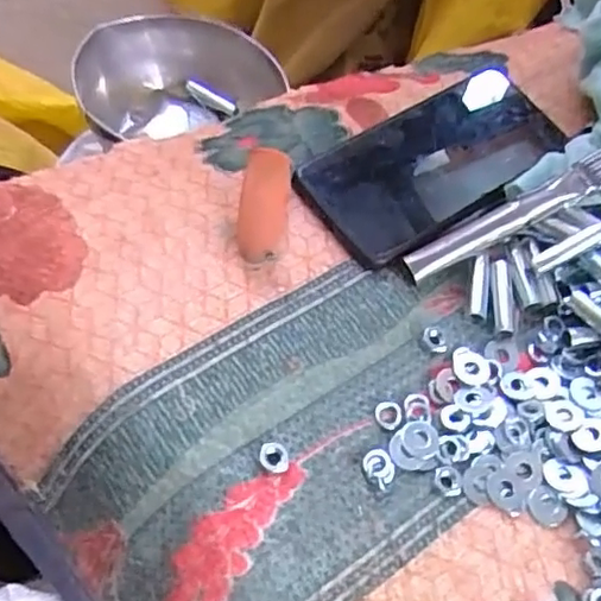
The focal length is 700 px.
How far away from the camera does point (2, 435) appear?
0.35 meters

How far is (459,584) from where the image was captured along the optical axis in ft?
0.97

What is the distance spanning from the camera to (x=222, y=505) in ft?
0.99

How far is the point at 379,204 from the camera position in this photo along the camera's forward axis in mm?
381

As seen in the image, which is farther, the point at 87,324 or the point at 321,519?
the point at 87,324

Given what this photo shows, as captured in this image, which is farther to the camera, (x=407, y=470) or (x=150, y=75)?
(x=150, y=75)

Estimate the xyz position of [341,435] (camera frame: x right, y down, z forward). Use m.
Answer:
(0.020, 0.064, 0.329)

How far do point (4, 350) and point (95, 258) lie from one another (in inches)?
2.46

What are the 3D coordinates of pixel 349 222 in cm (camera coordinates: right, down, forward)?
(2.7, -4.2, 37.8)

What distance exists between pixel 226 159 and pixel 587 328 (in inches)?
8.81

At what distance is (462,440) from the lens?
1.082ft

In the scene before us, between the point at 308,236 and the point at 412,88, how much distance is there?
146 millimetres

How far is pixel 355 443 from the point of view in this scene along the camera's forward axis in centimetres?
32.7

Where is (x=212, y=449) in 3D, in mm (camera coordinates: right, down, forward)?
(-40, 68, 318)

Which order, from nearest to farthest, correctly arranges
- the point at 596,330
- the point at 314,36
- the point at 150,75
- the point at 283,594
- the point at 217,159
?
the point at 283,594, the point at 596,330, the point at 217,159, the point at 150,75, the point at 314,36

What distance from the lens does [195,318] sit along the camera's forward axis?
13.83 inches

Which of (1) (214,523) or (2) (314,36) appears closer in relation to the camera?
(1) (214,523)

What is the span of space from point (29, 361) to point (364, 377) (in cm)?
16.2

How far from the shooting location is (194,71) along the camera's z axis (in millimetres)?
525

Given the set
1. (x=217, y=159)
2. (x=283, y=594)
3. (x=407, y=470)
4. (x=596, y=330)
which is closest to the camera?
(x=283, y=594)

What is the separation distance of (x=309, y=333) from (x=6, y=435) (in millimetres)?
158

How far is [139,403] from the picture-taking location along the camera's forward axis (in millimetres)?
325

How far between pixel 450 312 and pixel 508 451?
0.08 meters
